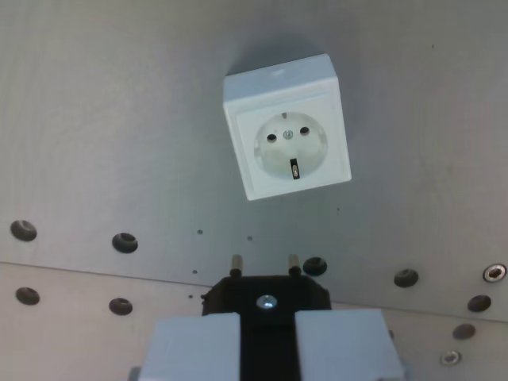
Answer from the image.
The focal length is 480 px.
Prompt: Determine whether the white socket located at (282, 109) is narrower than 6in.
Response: yes

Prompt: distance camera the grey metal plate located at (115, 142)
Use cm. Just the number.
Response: 30.9

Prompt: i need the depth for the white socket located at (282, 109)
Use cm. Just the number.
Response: 24.6

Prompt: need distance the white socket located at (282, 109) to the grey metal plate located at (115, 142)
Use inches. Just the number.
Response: 4.8

